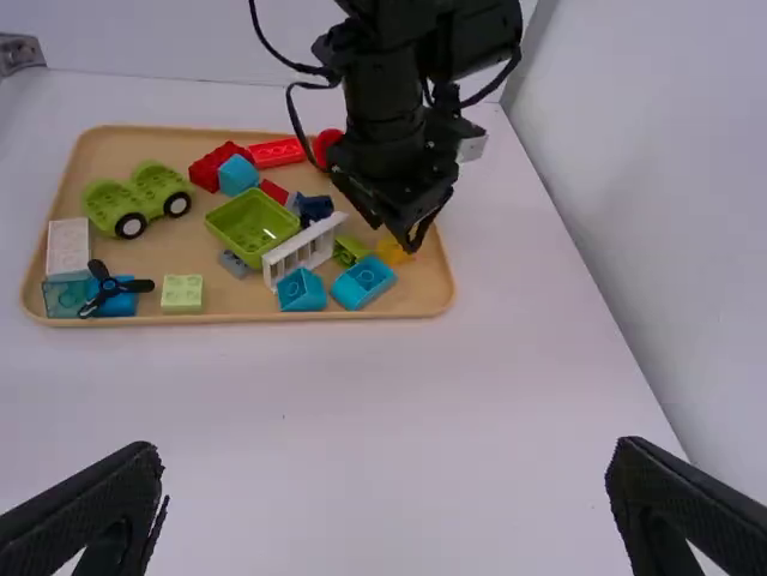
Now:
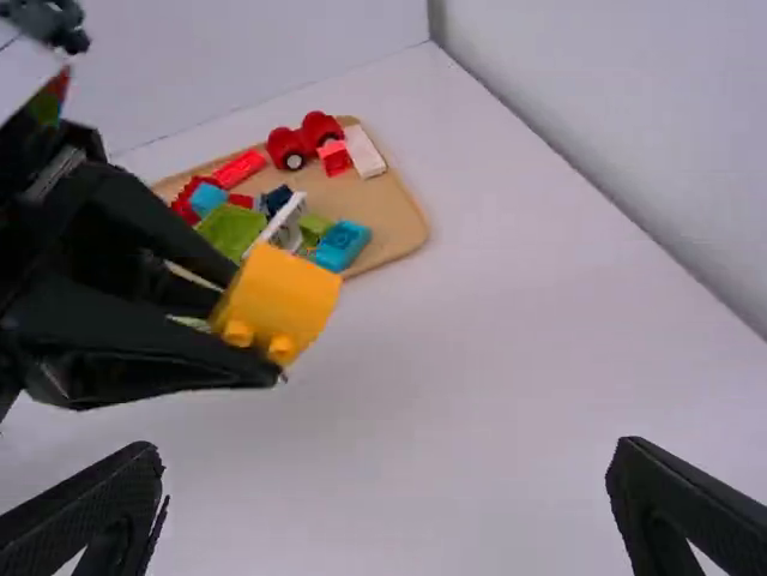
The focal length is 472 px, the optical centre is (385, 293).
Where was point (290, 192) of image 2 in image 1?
[331, 208]
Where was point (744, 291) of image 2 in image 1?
[722, 480]
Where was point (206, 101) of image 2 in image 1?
[266, 66]
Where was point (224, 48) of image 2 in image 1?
[308, 25]
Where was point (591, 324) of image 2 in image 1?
[581, 462]
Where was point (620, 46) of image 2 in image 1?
[695, 210]
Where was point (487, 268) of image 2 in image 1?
[497, 364]
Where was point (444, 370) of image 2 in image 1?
[430, 457]
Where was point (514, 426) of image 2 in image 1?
[484, 545]
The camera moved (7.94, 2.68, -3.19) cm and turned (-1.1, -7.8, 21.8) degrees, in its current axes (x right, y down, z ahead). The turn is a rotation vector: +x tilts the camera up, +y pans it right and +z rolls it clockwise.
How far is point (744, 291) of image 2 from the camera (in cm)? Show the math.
In image 1: (722, 480)
Lens distortion: small
With the camera's turn undone = (722, 480) rotated by (1.1, 7.8, -21.8) degrees = (879, 325)
Shift in x = 879 − 744 = 135 px
Pixels from centre = 879 − 385 = 494 px
Depth = (focal length × move right − pixels from centre × move ahead) / shift = (472 × 7.94 − 494 × (-3.19)) / 135 = (3747.68 − (-1575.86)) / 135 = 5323.54 / 135 = 39.4 cm
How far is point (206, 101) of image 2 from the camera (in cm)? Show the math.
In image 1: (266, 66)
Lens distortion: small
With the camera's turn undone = (266, 66) rotated by (1.1, 7.8, -21.8) degrees = (256, 110)
Shift in x = 256 − 206 = 50 px
Pixels from centre = 256 − 385 = -129 px
Depth = (focal length × move right − pixels from centre × move ahead) / shift = (472 × 7.94 − (-129) × (-3.19)) / 50 = (3747.68 − 411.51) / 50 = 3336.17 / 50 = 66.7 cm
